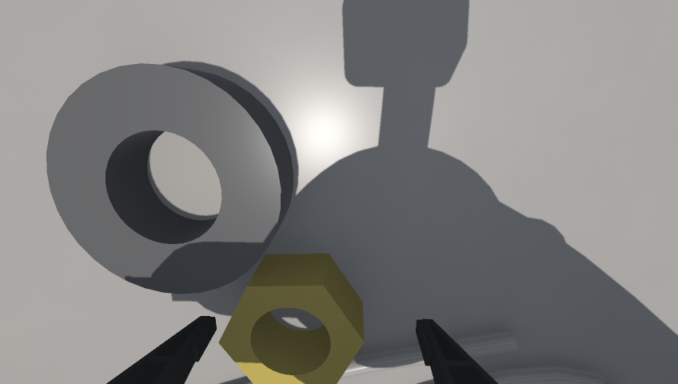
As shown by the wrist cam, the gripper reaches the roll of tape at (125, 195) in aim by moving up.
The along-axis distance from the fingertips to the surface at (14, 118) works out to 0.7 inches.
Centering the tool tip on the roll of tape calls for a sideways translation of 2.2 inches to the left.
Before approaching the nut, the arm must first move 0.5 inches to the left and 0.6 inches down.
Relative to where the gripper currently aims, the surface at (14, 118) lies 3.8 inches to the left and 2.4 inches up.
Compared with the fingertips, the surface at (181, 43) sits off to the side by 1.6 inches to the left.
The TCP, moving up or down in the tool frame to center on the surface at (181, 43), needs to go 3.3 inches up.
